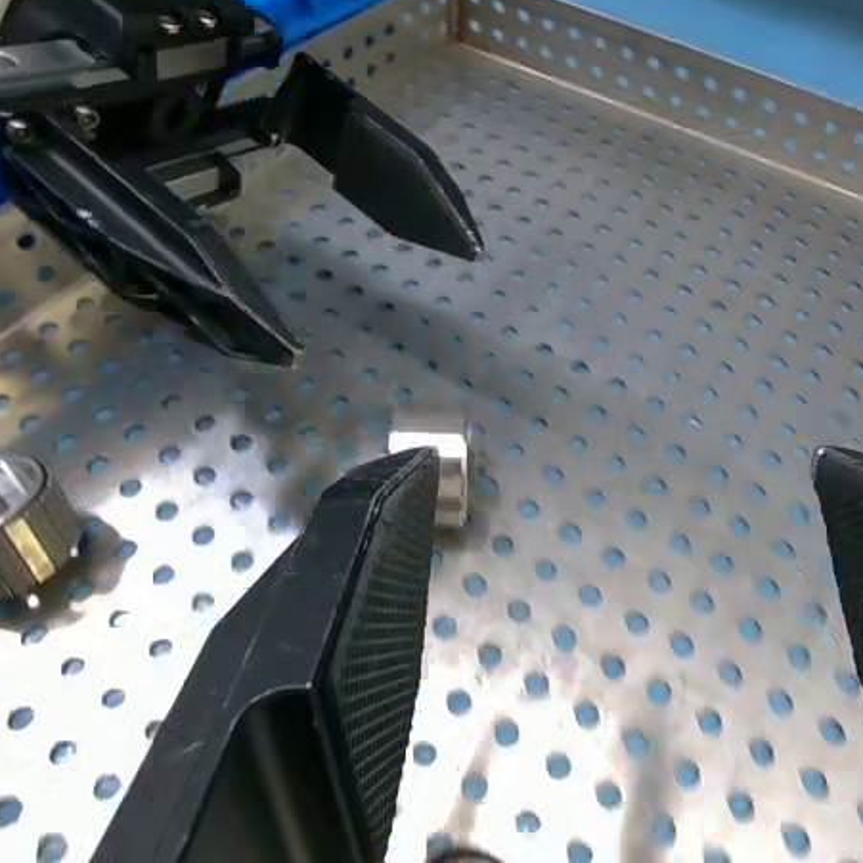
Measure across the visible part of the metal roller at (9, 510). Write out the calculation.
True size: about 3.8 cm
Edges: (9, 454), (9, 597)
Size in pixels = 597 - 454 = 143 px
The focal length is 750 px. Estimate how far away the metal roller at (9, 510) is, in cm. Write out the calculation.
Depth = focal length * true size / size in pixels = 750 * 3.8 / 143 = 19.9 cm
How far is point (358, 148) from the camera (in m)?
0.203
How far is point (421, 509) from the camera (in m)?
0.095
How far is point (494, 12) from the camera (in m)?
0.383
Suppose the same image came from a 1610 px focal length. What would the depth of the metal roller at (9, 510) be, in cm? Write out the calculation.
Depth = focal length * true size / size in pixels = 1610 * 3.8 / 143 = 42.8 cm
